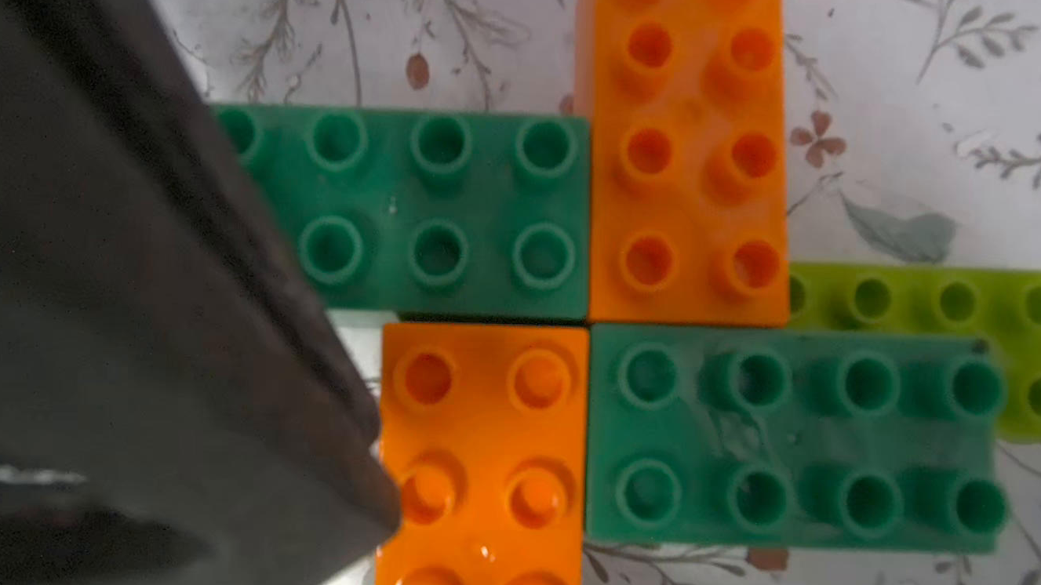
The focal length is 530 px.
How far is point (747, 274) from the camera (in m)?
0.089
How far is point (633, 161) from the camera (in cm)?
8.9
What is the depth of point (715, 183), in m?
0.088
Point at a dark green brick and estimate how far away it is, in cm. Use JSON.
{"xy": [787, 441], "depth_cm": 8.6}
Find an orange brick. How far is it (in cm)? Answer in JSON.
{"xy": [481, 473], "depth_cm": 8.6}
